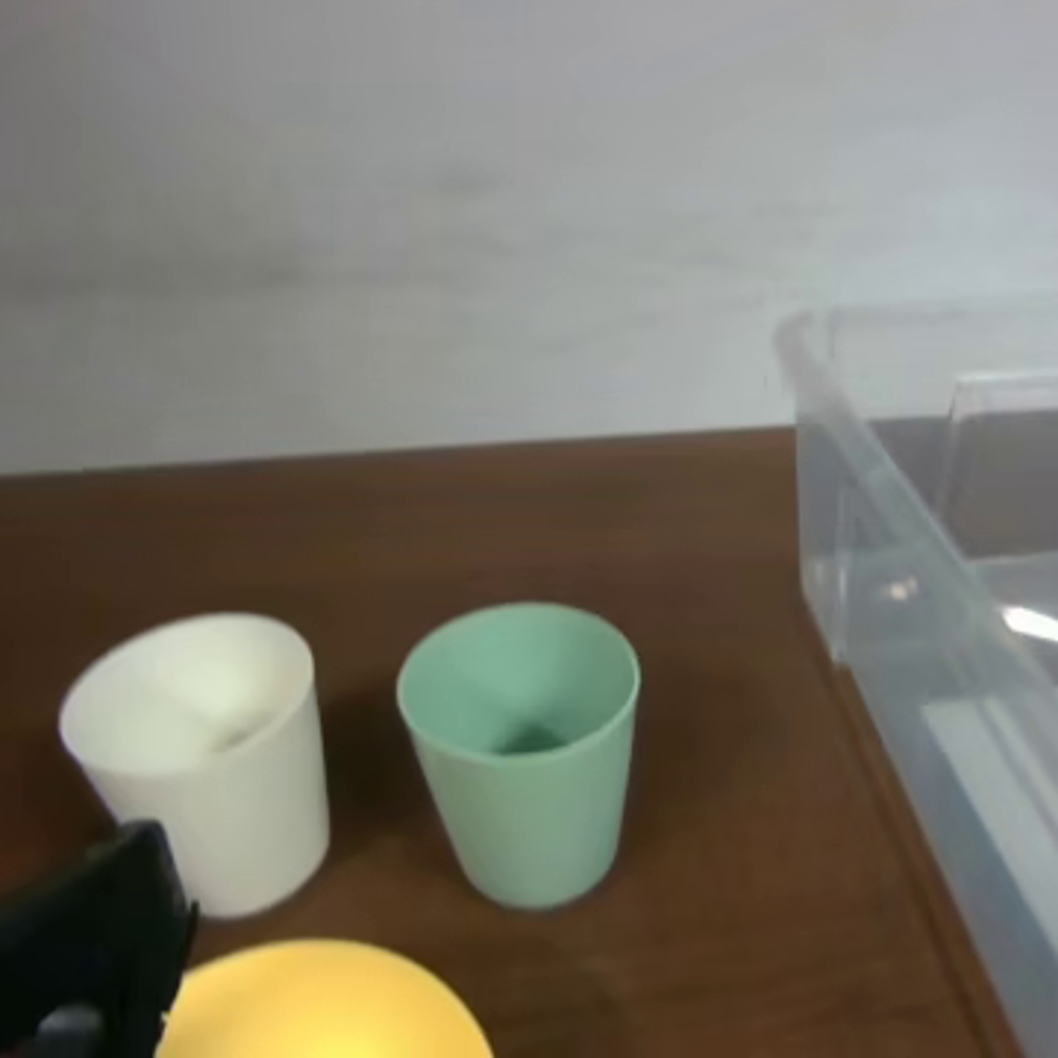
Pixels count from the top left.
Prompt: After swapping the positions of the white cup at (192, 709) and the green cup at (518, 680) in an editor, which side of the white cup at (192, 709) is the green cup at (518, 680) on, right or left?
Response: left

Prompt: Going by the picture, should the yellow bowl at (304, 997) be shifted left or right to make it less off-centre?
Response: right

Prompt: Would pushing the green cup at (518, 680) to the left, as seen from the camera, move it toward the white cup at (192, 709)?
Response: yes

